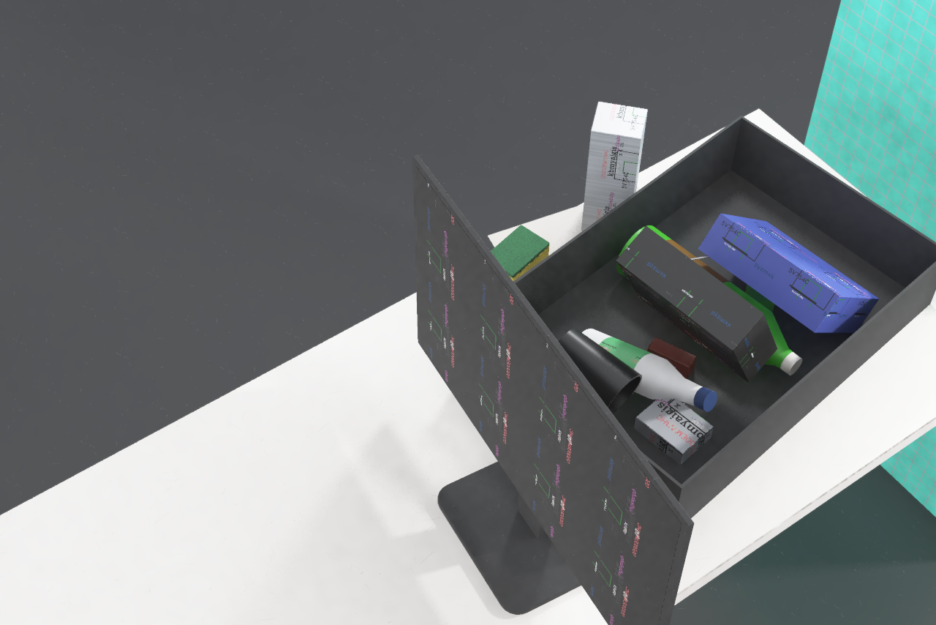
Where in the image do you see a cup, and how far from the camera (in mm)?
[601,369], 2012 mm

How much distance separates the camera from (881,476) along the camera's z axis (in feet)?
9.854

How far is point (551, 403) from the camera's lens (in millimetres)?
1702

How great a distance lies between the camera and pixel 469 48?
150.86 inches

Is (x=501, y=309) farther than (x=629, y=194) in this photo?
No

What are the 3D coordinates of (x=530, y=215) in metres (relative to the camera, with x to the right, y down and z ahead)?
(0.147, -0.228, 3.457)

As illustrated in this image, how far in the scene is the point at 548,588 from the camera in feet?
6.339

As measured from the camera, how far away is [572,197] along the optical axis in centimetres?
349.4

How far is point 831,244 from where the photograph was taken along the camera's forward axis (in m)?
2.333

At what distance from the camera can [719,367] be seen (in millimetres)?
2175

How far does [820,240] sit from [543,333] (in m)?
0.855

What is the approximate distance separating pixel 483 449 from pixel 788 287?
49.1 cm

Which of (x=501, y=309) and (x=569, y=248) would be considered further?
(x=569, y=248)

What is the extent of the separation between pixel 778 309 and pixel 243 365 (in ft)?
4.385

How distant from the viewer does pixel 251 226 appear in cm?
342.7

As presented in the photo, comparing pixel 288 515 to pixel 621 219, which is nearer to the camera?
pixel 288 515

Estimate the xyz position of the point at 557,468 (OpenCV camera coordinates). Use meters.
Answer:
(0.108, 0.187, 1.768)

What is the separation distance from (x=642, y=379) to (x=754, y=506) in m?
0.232

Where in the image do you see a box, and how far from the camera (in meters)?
(673,428), 2.069 meters
